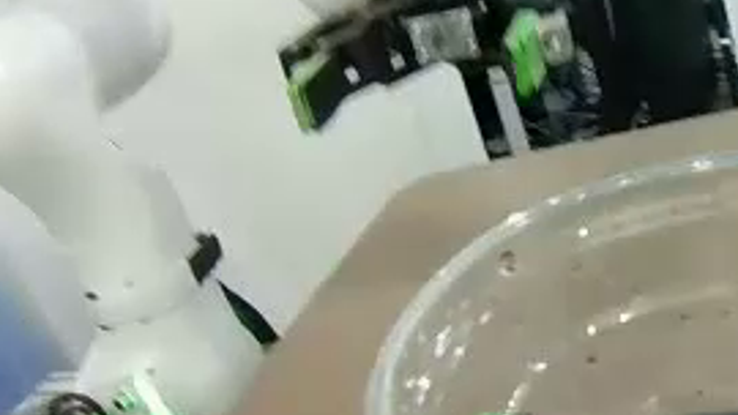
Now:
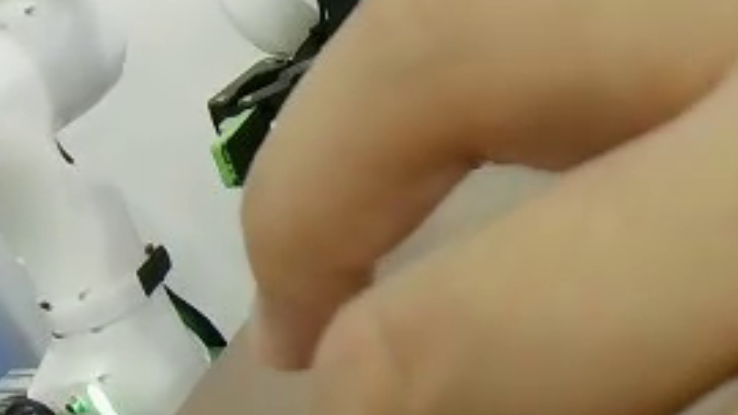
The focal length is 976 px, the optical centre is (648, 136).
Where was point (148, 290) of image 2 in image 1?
[200, 279]
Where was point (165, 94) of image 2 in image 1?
[208, 88]
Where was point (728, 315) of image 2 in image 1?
moved
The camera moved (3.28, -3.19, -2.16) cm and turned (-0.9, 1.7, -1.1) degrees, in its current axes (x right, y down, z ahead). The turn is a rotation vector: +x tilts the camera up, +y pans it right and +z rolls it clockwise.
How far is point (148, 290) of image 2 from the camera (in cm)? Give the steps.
In image 1: (200, 279)
Lens distortion: too large to triangulate
Estimated depth: about 73.1 cm
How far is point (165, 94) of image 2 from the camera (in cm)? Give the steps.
In image 1: (208, 88)
Lens distortion: too large to triangulate
Estimated depth: about 170.2 cm
